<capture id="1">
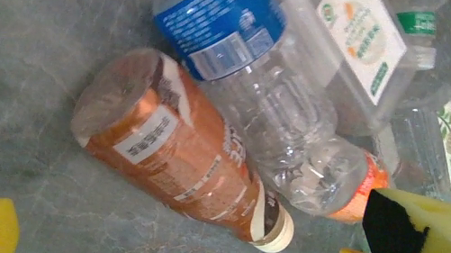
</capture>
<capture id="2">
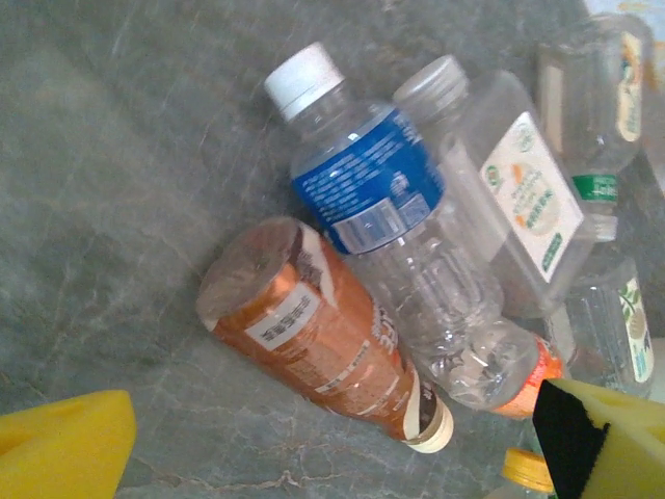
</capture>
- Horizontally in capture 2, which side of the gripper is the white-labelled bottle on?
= right
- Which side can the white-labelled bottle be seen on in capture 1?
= right
